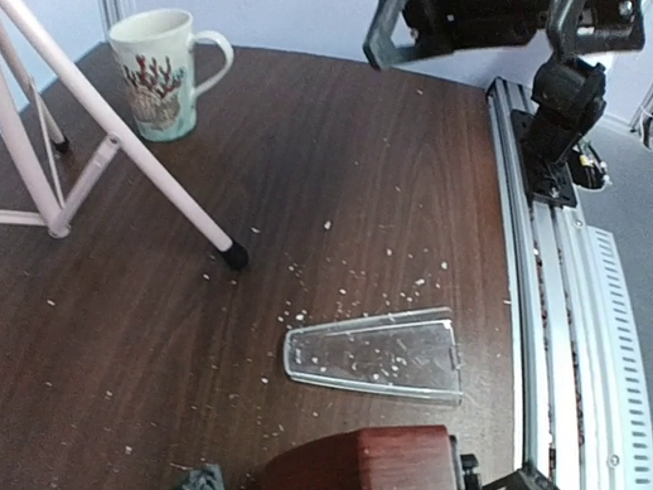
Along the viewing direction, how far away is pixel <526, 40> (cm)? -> 20.0 centimetres
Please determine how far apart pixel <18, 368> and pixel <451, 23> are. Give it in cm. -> 41.5 centimetres
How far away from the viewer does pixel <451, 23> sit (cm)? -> 22.2 centimetres
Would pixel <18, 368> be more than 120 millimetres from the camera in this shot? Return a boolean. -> True
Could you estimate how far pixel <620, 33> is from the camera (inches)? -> 5.5 inches
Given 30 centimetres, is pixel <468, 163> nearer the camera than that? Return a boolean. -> False
